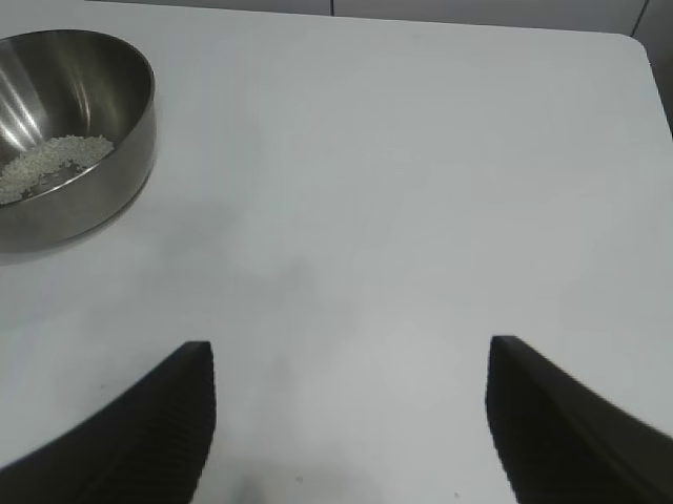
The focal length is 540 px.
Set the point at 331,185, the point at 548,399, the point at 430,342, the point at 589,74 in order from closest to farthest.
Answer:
1. the point at 548,399
2. the point at 430,342
3. the point at 331,185
4. the point at 589,74

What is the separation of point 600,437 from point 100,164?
0.349 m

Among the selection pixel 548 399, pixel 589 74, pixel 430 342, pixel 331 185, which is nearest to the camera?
pixel 548 399

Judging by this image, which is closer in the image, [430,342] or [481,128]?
[430,342]

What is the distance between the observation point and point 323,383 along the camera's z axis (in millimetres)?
337

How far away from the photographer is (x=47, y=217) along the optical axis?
0.358 meters

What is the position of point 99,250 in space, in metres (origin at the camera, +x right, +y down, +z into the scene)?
(-0.181, 0.008, 0.408)

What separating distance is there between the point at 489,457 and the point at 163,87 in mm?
455

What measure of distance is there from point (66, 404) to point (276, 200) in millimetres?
209

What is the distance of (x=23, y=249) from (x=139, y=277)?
82 millimetres

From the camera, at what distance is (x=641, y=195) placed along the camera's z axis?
45.0 centimetres

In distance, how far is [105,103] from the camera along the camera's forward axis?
488mm

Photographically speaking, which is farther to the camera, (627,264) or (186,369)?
(627,264)

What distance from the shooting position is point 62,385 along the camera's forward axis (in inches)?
13.22

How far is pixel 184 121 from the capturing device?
20.31 inches

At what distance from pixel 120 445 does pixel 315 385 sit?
26.6cm

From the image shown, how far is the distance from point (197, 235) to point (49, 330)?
0.118 metres

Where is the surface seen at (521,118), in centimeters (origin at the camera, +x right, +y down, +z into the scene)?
(17.4, -11.8, 52.1)

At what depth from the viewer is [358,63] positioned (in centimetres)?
58.6

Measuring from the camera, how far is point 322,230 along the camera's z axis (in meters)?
0.423

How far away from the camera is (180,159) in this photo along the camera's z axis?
479 mm

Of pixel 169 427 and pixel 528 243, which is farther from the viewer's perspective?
pixel 528 243

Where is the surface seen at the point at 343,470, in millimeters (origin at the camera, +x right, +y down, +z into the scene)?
(2, 129, 303)
